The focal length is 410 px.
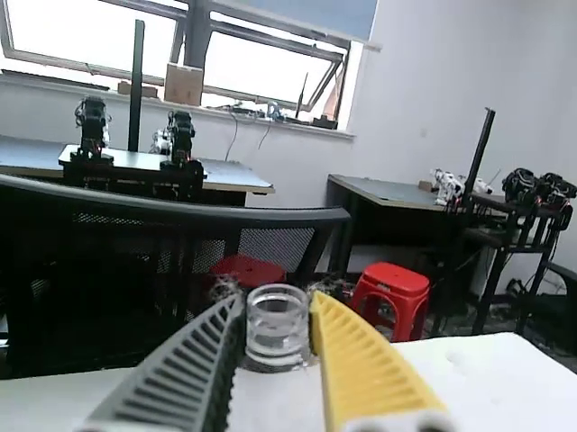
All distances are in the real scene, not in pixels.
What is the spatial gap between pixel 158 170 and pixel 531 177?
1.678m

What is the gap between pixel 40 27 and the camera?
2025mm

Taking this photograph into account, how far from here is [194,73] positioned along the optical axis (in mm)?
2248

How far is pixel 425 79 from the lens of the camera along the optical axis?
2.716 meters

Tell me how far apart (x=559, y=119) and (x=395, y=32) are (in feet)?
4.884

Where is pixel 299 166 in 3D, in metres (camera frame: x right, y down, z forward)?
(0.065, -0.331, 2.631)

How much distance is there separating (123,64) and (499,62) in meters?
2.432

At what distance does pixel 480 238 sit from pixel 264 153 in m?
1.319

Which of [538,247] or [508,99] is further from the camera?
[508,99]

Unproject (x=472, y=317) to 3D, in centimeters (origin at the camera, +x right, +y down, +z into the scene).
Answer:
(121.5, 66.6, 271.0)

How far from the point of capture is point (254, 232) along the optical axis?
1.956 feet

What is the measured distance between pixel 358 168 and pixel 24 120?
6.404ft

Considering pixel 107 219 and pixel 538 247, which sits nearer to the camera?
pixel 107 219

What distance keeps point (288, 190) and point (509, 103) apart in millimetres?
1728

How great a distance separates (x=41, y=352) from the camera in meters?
0.627

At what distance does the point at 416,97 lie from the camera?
8.981ft

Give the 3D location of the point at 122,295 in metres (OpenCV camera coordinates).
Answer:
(-0.250, 0.117, 0.609)

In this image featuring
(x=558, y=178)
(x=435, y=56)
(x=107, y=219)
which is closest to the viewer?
(x=107, y=219)

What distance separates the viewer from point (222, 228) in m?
0.555

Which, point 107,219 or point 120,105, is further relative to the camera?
point 120,105

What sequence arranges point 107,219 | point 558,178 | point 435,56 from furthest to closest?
point 435,56 → point 558,178 → point 107,219

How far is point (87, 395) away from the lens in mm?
447

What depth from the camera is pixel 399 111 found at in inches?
107.62
